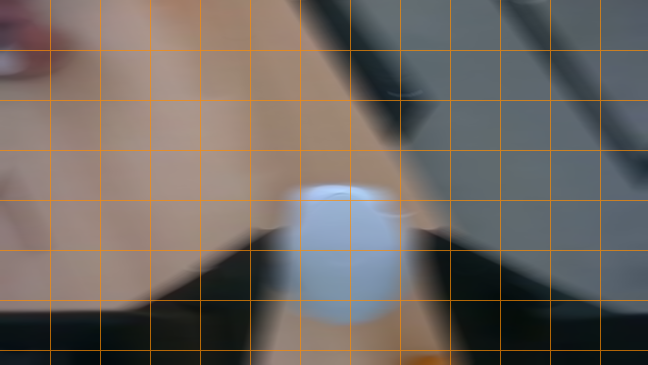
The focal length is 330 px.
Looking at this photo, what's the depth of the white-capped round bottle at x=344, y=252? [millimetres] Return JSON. {"result_mm": 96}
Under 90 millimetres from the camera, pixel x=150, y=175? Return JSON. {"result": false}
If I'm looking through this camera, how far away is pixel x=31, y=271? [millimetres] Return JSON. {"result_mm": 185}
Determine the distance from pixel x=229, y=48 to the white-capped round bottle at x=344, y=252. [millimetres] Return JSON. {"result_mm": 164}
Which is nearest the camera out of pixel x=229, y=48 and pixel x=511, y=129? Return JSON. {"result": "pixel x=229, y=48"}
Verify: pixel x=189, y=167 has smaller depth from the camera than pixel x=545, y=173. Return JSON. {"result": true}
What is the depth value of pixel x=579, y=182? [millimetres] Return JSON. {"result_mm": 1058}
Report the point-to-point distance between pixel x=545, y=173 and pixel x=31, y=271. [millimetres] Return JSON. {"result_mm": 1252}
